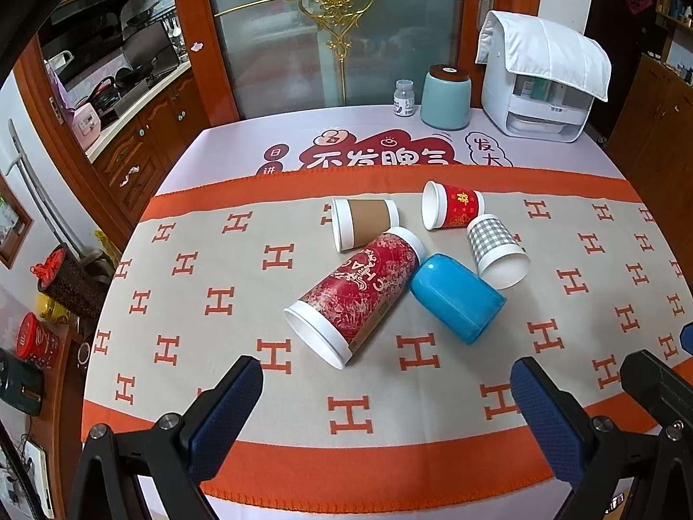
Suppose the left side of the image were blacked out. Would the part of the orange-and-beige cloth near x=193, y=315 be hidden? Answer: Yes.
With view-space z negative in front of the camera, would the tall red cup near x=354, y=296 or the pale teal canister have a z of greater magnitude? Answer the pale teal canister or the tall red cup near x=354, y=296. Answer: The pale teal canister.
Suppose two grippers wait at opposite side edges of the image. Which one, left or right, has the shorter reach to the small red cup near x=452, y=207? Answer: Right.
